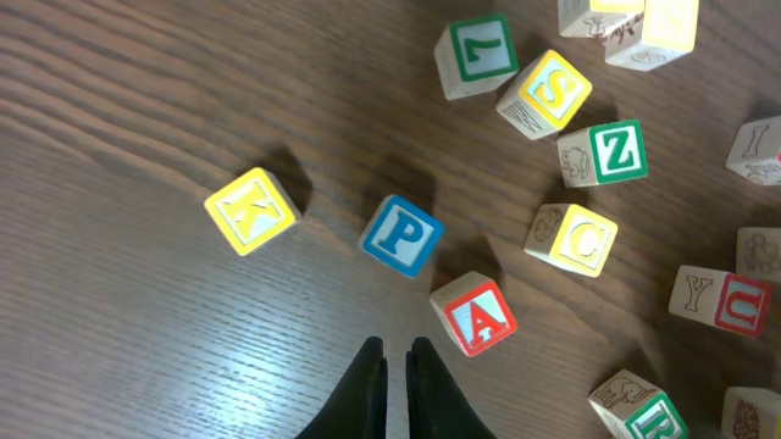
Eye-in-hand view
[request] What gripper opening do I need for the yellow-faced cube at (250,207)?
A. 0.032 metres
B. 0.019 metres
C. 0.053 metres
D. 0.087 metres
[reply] A
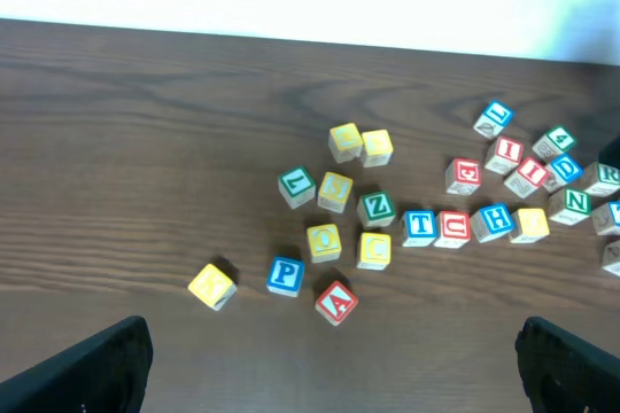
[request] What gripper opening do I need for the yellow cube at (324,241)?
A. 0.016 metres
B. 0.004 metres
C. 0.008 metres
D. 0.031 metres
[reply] D
